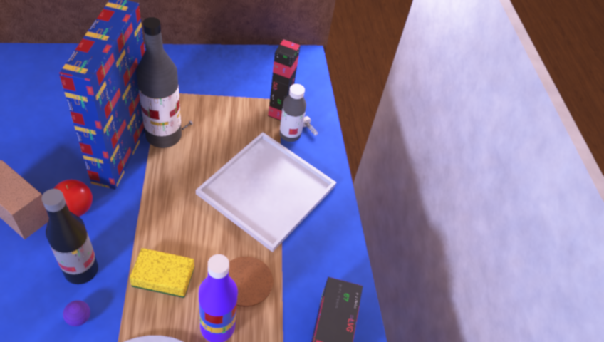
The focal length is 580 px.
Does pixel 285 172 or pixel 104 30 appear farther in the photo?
pixel 285 172

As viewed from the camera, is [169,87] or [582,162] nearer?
[582,162]

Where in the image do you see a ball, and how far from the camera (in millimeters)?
(76,313), 951 millimeters

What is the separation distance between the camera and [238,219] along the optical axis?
1.124 metres

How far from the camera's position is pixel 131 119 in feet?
3.753

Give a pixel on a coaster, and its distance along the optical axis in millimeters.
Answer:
(251, 280), 1062 millimeters

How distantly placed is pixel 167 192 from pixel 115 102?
8.51 inches

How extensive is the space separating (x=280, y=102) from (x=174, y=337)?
0.542m

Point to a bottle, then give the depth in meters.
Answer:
[217, 301], 0.870 meters

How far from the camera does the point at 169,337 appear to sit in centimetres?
96.7

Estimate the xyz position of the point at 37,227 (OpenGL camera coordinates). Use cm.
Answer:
(-49.0, -10.5, -107.2)

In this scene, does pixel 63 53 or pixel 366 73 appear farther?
pixel 366 73

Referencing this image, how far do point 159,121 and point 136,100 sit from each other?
2.41 inches

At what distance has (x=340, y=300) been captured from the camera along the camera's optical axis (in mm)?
983

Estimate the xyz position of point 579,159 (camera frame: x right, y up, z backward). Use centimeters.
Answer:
(39.3, 1.7, -82.0)

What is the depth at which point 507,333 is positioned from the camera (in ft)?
3.381

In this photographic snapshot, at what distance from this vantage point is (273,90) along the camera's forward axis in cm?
124.6

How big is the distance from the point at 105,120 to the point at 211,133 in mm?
289

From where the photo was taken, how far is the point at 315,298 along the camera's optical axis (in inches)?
41.83

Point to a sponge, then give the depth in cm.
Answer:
[162, 273], 101.8 cm

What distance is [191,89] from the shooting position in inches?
52.66
